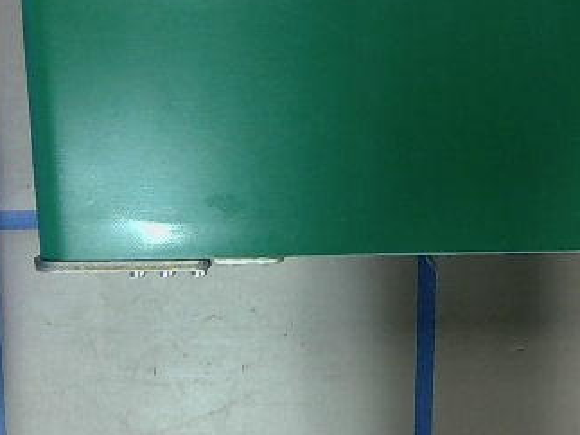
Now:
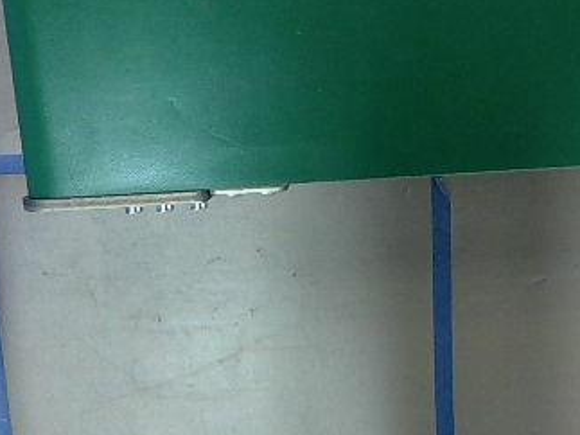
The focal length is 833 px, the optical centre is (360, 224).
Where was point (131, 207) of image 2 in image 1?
[136, 272]
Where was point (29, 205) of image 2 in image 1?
[40, 266]
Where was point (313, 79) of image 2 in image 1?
[311, 162]
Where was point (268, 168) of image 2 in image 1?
[267, 241]
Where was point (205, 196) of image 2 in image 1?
[205, 265]
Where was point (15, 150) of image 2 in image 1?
[28, 206]
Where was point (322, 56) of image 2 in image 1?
[321, 141]
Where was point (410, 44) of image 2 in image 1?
[403, 133]
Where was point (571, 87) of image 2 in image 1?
[551, 179]
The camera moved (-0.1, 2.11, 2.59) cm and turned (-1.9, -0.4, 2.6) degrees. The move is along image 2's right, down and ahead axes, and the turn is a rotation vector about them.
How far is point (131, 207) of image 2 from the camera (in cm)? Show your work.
In image 1: (136, 272)
Lens distortion: small
With the camera's turn undone = (136, 272) rotated by (1.9, 0.4, -2.6) degrees = (144, 254)
Shift in y = 254 - 207 = 47 px
Pixels from centre = 254 - 224 = 30 px
Depth = (focal length × move down - pixels from centre × move ahead) / shift = (833 × 2.11 - 30 × 2.59) / 47 = (1757.63 - 77.7) / 47 = 1679.93 / 47 = 35.7 cm
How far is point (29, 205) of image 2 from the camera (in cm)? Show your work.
In image 1: (40, 266)
Lens distortion: small
With the camera's turn undone = (40, 266) rotated by (1.9, 0.4, -2.6) degrees = (49, 253)
Shift in y = 253 - 205 = 48 px
Pixels from centre = 253 - 224 = 29 px
Depth = (focal length × move down - pixels from centre × move ahead) / shift = (833 × 2.11 - 29 × 2.59) / 48 = (1757.63 - 75.11) / 48 = 1682.52 / 48 = 35.1 cm
